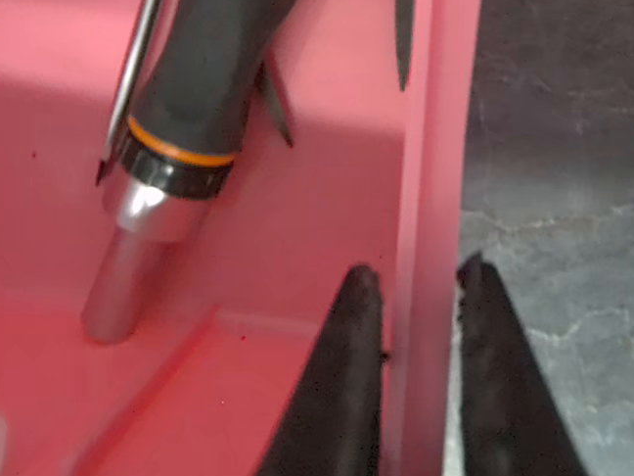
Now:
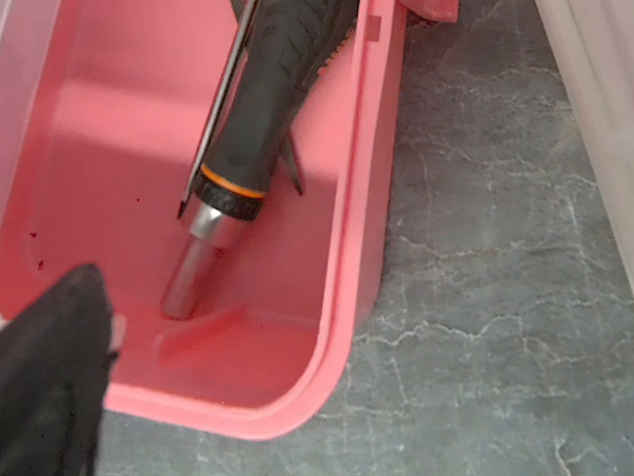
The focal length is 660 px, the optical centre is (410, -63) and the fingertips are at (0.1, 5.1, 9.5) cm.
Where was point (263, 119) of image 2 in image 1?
[227, 46]
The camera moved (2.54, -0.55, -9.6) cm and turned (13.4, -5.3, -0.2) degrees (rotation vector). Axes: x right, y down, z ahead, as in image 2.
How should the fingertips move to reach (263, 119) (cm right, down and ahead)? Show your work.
Same point in image 1: (227, 46)
Lens distortion: small, but non-square pixels can throw off triangulation
Estimated depth ~ 22.9 cm
Right of the camera ~ -5.1 cm
Down from the camera ~ 5.9 cm
From the fingertips = (right, down, depth) - fingertips = (-5.1, 5.9, 22.9) - (0.1, 5.1, 9.5) = (-5.2, 0.8, 13.4) cm
Would closing now pinch that exact spot? no
